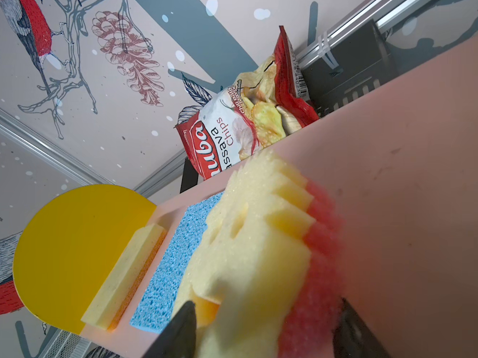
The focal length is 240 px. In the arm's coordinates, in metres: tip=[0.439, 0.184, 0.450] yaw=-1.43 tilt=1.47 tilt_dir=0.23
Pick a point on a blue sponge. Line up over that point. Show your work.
Blue sponge: at (150, 319)
Going straight down, the gripper lands at: (266, 311)
Error right in the image ≈ -0.139 m
Error up in the image ≈ 0.049 m (measured parallel to the ground, though from here the point appears below the landing spot)
Image right, in the arm's axes = (cos(yaw), sin(yaw)) = (cos(-1.43), sin(-1.43)) = (0.140, -0.990)
Image up, in the arm's axes = (-sin(yaw), cos(yaw)) = (0.990, 0.140)
Move = error right · image right + error up · image up = -0.139 · (0.140, -0.990) + 0.049 · (0.990, 0.140) = (0.029, 0.144) m
Target = tip + move = (0.439, 0.184) + (0.029, 0.144) = (0.468, 0.328) m
Length of the move = √(0.029² + 0.144²) = 0.147 m
Lined up already (within 0.02 m)? 0.147 ≥ 0.02, so no
